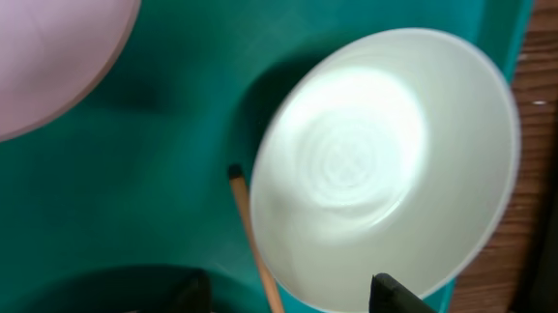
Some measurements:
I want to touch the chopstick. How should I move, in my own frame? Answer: The move that takes the tool tip to the chopstick, in its own frame, is 0.026 metres left, 0.004 metres up and 0.065 metres forward.
